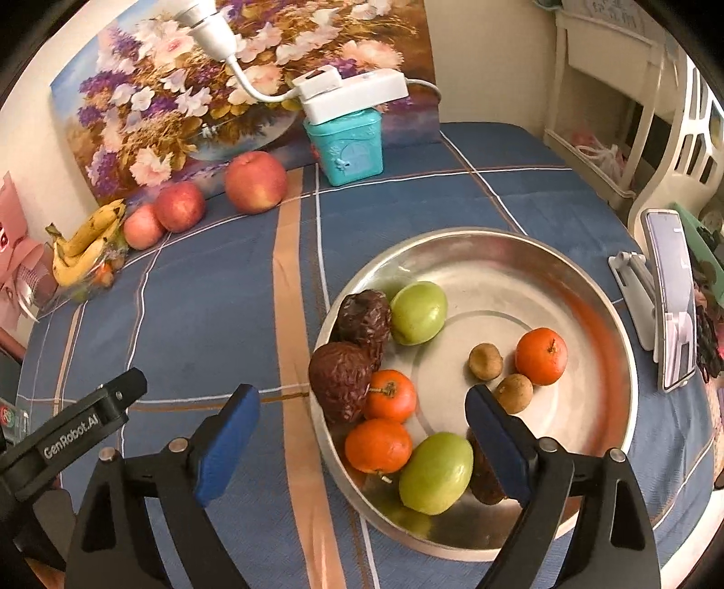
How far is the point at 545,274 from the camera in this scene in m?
0.188

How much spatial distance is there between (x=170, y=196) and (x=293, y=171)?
0.177 meters

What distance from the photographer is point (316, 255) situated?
24.4 centimetres

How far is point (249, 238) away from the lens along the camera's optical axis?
0.276 metres

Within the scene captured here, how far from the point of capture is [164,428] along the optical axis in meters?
0.182

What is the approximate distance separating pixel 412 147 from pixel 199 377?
1.243 ft

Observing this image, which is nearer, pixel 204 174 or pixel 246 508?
pixel 246 508

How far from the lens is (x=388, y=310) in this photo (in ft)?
0.542

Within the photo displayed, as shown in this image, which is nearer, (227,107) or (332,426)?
(332,426)

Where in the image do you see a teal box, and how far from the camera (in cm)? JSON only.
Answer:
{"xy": [349, 145], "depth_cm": 26.4}

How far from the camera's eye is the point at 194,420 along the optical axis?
18.4 cm

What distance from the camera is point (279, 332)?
213mm

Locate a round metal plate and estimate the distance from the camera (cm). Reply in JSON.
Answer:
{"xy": [566, 290], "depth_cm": 17.8}

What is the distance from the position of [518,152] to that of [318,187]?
298mm

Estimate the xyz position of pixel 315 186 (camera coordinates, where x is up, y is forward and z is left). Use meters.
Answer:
(0.154, 0.315, 0.056)

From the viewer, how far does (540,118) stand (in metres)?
0.349

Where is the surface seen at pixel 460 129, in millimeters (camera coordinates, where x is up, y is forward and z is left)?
(297, 363, -163)

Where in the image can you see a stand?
(638,303)

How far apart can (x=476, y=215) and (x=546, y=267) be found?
94mm

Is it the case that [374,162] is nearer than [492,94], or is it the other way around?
[374,162]
